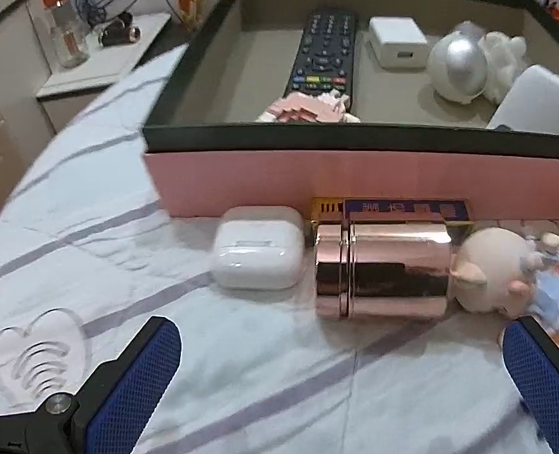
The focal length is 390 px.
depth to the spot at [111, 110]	275 mm.
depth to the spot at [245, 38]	322 mm.
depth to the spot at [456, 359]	148 mm.
